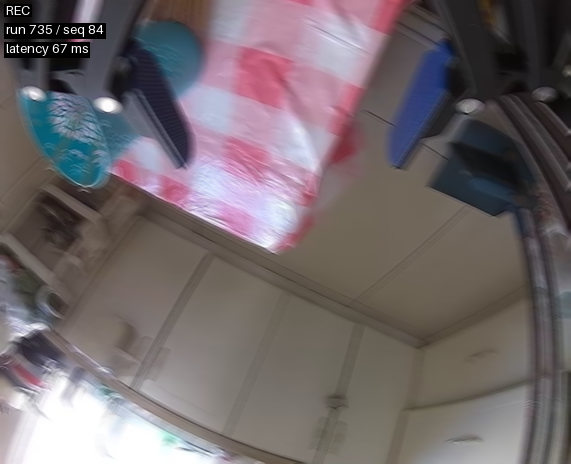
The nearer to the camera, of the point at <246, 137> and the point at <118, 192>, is the point at <246, 137>.
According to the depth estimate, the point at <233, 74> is 10.4 in from the camera.
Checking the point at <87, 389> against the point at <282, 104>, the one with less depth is the point at <282, 104>.
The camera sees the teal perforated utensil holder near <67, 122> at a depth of 8.8 in.
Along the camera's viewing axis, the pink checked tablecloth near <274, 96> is 10.6 in out.
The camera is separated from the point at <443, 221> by 31.4 in.
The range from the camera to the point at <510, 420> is 20.4 in.
